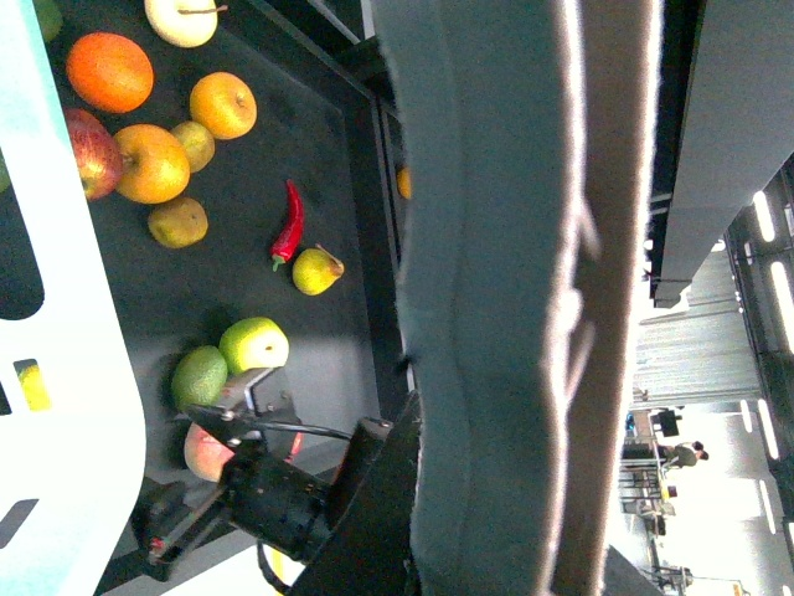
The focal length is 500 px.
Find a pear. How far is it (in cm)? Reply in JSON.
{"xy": [315, 270], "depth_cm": 74.5}
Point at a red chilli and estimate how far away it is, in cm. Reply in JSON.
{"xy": [288, 241], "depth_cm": 72.5}
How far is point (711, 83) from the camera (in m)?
0.357
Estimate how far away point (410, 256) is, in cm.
6.0
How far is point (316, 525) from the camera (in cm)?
35.1
